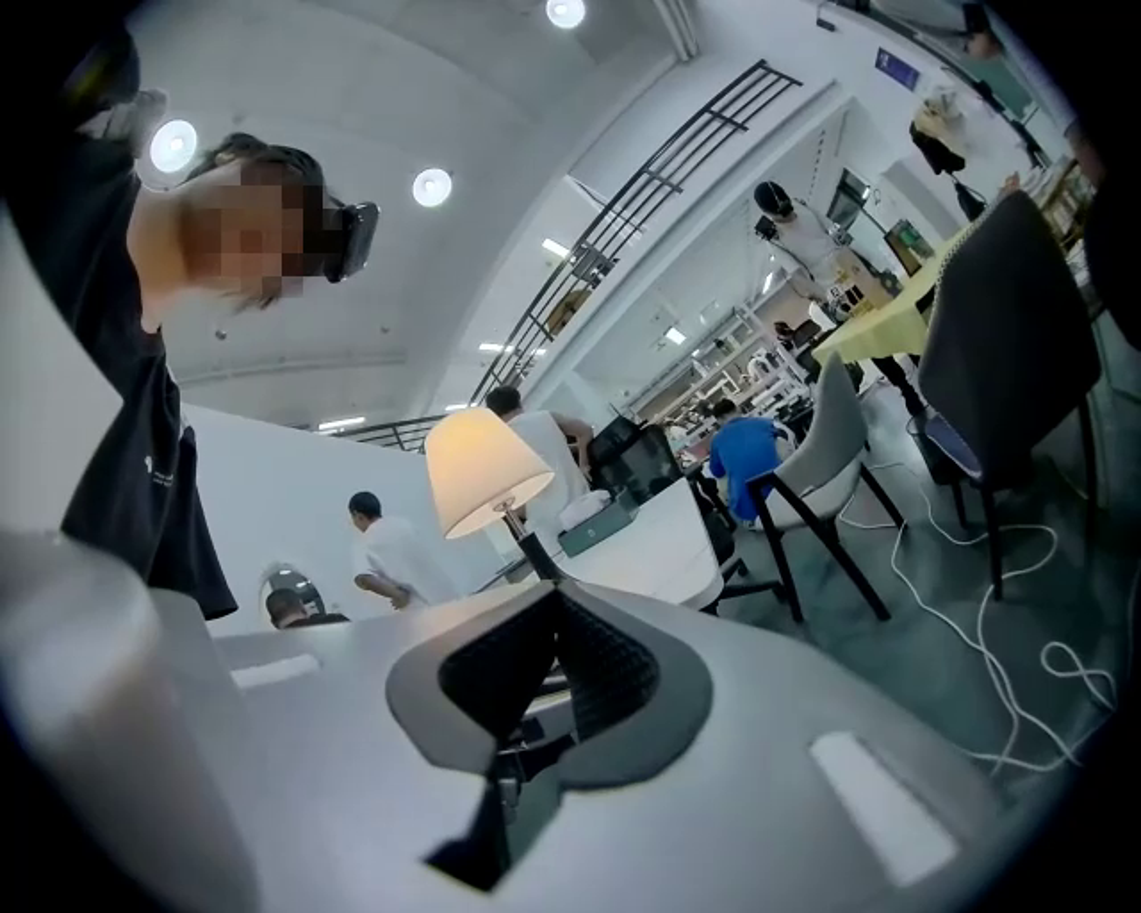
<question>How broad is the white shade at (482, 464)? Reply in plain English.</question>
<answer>roughly 153 mm</answer>
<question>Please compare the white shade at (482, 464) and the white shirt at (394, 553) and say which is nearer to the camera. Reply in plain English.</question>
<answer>The white shade is nearer the lens.</answer>
